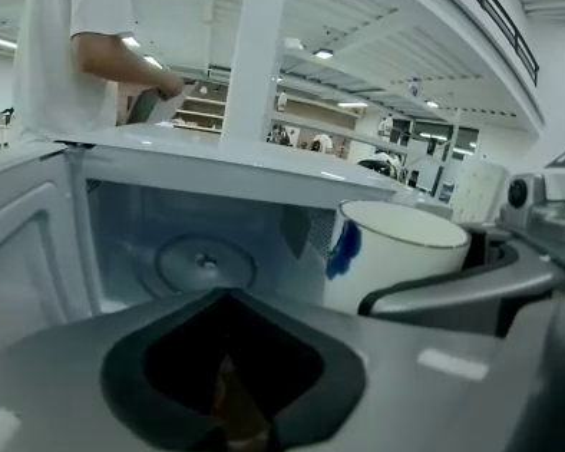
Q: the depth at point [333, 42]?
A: Approximately 247.3 cm.
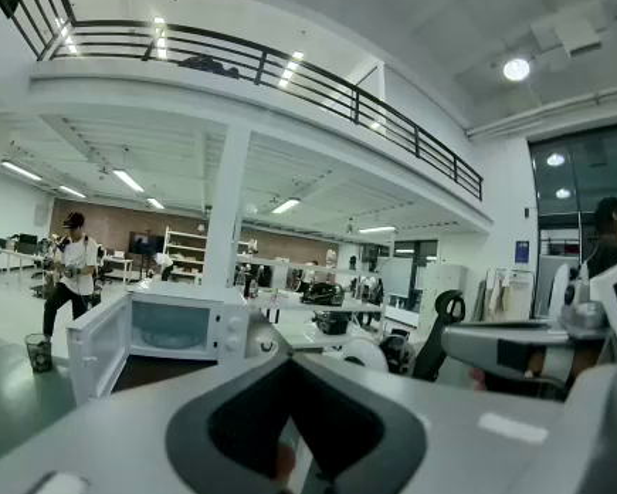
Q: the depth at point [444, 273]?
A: Approximately 452.6 cm.
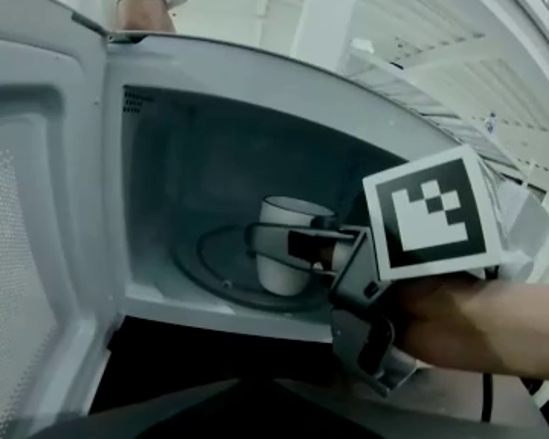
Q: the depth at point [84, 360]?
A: Approximately 11.1 cm.
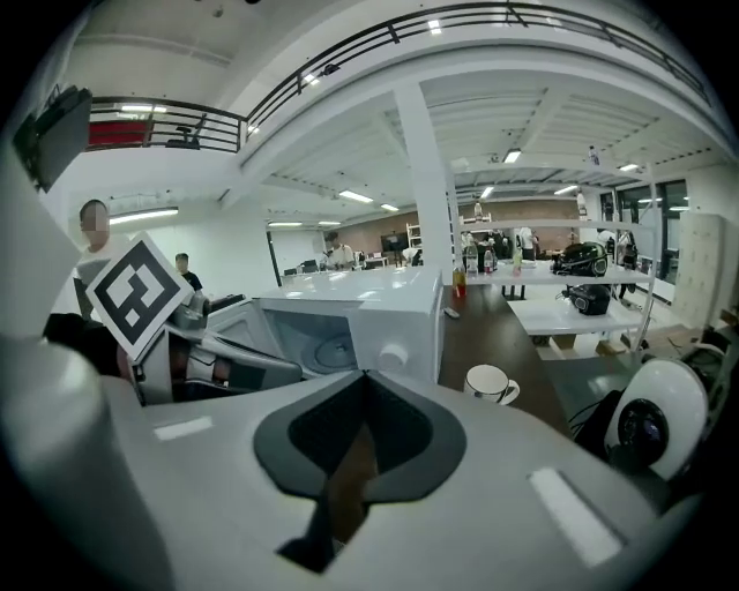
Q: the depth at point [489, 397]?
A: Approximately 21.6 cm.
